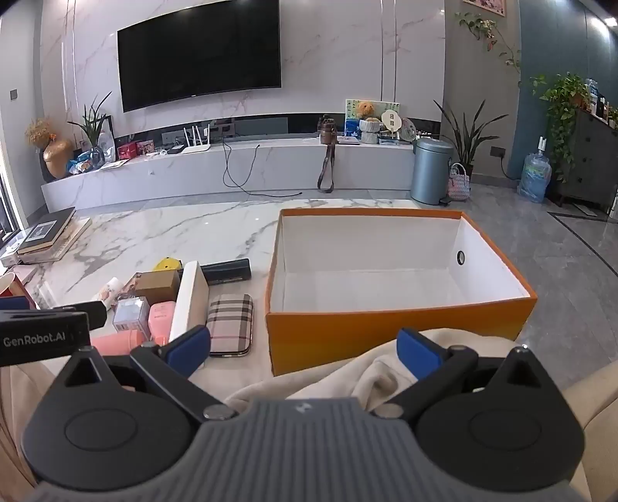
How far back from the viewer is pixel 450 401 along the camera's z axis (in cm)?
6.1

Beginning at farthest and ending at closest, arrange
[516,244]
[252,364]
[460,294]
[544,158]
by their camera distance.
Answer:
[544,158] > [516,244] > [460,294] > [252,364]

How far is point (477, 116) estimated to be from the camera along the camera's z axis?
1.569 metres

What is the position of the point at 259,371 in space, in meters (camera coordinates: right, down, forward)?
(-0.052, 0.127, 0.311)

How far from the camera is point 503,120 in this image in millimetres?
1734

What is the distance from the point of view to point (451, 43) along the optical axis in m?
1.447

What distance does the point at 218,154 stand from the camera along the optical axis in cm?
169.8

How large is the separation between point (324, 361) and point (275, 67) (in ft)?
6.012

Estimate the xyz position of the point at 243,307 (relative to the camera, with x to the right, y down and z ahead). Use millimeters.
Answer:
(-82, 62, 375)

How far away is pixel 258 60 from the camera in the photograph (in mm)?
1496

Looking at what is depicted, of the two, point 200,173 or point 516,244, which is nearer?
point 516,244

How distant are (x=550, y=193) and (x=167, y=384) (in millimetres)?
2963

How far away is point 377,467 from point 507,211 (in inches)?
84.92

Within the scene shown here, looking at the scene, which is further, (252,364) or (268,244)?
(268,244)

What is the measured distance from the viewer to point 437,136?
6.075 ft

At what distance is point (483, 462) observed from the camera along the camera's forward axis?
1.53 inches

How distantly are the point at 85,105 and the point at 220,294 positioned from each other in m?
2.394
